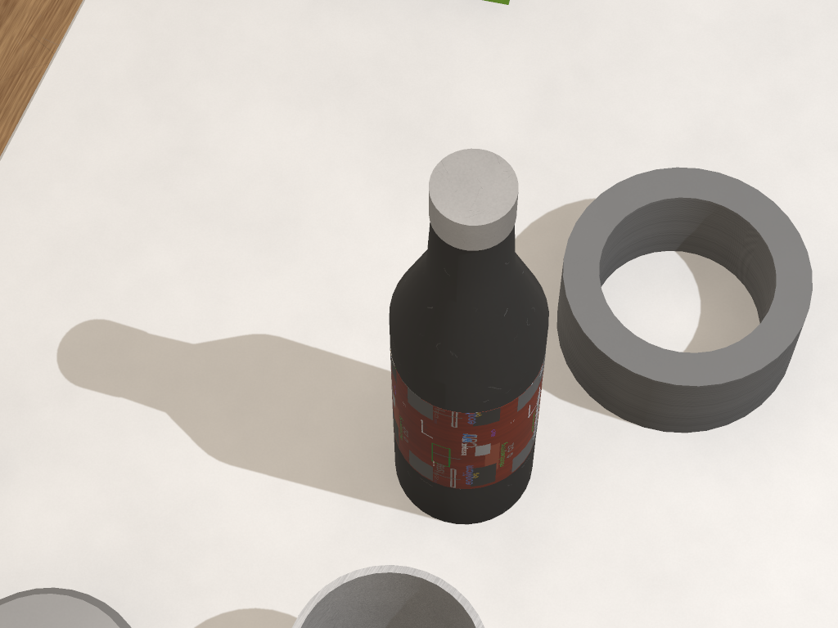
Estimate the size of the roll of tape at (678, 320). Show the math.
Actual size ≈ 11.6 cm
Endpoints: (657, 429), (709, 171)
Size in pixels = √((709 - 657)² + (429 - 171)²) = 263 px
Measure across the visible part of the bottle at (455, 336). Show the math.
Actual size ≈ 5.8 cm
Endpoints: (389, 336), (547, 336)
Size in pixels = 547 - 389 = 158 px
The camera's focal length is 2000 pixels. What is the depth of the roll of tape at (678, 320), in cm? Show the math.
Depth = focal length × actual size / size in pixels = 2000 × 11.6 / 263 = 88.2 cm
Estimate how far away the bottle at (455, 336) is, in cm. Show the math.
Depth = focal length × actual size / size in pixels = 2000 × 5.8 / 158 = 73.4 cm
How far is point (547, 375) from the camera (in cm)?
89.1
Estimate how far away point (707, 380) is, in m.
0.836
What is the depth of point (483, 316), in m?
0.712
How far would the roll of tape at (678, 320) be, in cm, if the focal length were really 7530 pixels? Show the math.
Depth = focal length × actual size / size in pixels = 7530 × 11.6 / 263 = 332.1 cm
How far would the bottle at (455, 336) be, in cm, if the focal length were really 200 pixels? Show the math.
Depth = focal length × actual size / size in pixels = 200 × 5.8 / 158 = 7.3 cm
